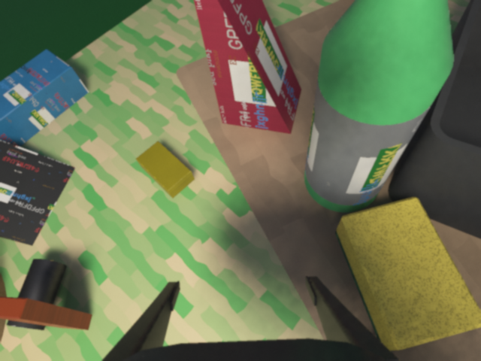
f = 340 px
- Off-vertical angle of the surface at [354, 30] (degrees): 26°
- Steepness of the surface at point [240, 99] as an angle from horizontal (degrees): 90°
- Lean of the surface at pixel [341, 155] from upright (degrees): 0°
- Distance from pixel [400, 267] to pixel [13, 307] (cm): 24 cm
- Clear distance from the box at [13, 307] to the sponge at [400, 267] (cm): 20 cm
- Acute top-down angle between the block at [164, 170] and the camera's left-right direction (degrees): 46°
